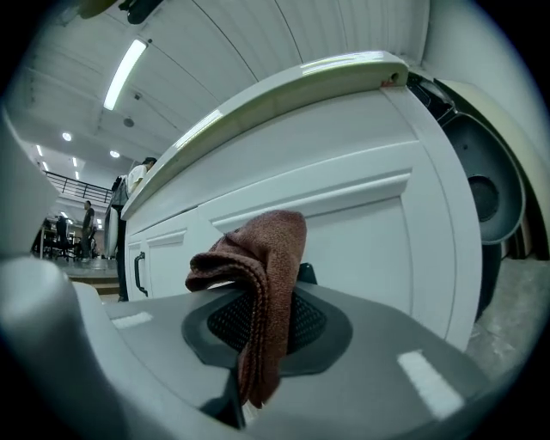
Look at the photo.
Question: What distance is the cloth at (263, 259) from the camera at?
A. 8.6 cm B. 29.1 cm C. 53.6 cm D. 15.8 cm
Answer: A

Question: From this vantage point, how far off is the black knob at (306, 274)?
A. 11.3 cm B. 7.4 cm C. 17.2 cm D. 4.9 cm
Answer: A

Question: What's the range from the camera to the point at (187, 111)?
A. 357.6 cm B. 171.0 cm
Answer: B

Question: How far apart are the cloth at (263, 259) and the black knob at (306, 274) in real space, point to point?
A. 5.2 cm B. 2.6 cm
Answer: A

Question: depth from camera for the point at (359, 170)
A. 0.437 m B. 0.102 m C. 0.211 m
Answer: B

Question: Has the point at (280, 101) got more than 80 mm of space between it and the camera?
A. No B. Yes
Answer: B

